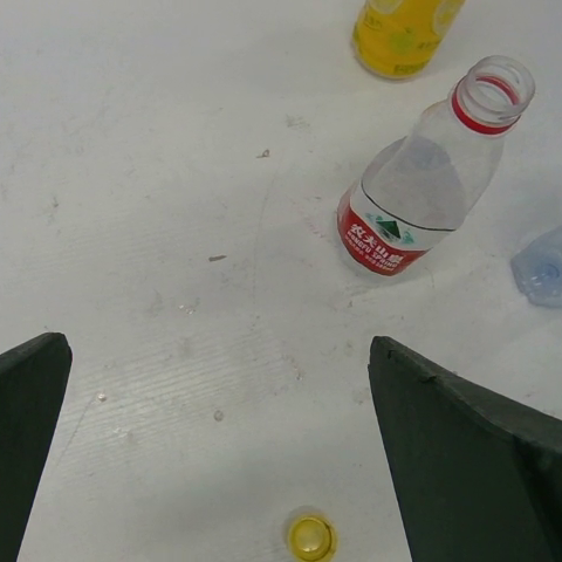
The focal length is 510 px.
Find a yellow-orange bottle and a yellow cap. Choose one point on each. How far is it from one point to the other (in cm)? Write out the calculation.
Yellow-orange bottle: at (401, 28), depth ≈ 36.9 cm
Yellow cap: at (312, 539), depth ≈ 31.2 cm
Offset in the image plane ≈ 35.3 cm
Depth offset = 36.9 - 31.2 = 5.7 cm
Total distance = sqrt(offset in the image plane^2 + depth offset^2) = sqrt(35.3^2 + 5.7^2) = 35.8 cm
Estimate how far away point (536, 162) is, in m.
0.40
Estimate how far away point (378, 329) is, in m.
0.36
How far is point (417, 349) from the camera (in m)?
0.35
